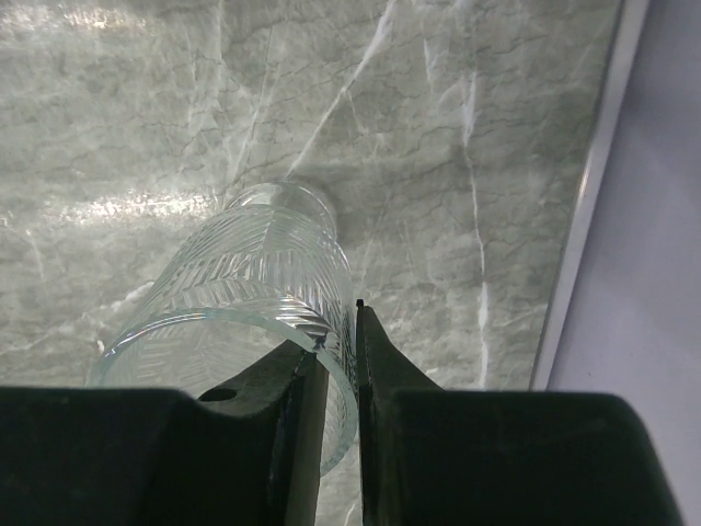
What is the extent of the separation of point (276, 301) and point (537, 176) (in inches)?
6.14

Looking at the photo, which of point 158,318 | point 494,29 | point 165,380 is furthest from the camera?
point 494,29

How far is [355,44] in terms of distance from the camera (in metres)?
0.178

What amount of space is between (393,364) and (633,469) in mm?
63

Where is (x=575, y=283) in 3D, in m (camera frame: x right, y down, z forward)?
(0.126, 0.013, 0.248)

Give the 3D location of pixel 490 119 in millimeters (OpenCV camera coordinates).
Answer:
(60, -64, 196)

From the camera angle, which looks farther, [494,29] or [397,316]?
[397,316]

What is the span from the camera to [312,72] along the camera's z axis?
0.182m

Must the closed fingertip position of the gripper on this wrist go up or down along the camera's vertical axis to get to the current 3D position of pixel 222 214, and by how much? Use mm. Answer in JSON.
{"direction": "up", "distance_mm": 39}

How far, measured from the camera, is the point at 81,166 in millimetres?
196

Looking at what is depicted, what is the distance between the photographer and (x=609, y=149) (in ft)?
0.684

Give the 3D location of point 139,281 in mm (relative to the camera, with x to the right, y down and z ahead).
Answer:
(-116, 11, 227)

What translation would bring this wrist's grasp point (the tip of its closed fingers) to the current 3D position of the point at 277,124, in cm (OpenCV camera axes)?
(-3.1, -7.9, 4.2)

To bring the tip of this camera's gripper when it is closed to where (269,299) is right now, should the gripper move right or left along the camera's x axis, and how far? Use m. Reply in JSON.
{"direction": "left", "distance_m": 0.017}

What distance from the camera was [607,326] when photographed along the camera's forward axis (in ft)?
0.831

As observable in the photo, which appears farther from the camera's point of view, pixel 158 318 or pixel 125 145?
pixel 125 145

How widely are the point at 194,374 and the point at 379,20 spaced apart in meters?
0.153

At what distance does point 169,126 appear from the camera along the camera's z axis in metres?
0.190

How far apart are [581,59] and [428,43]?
67 mm

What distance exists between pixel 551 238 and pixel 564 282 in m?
0.032

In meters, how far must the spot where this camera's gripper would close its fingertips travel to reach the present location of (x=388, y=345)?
0.047

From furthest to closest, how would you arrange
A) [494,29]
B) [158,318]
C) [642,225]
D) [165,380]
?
[642,225] > [494,29] > [165,380] > [158,318]

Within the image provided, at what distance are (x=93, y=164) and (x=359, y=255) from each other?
0.133 meters

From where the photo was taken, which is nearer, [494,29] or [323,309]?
[323,309]

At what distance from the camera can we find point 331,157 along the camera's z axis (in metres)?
0.200

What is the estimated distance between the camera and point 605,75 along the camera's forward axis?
0.620 ft

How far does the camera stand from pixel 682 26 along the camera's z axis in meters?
0.185
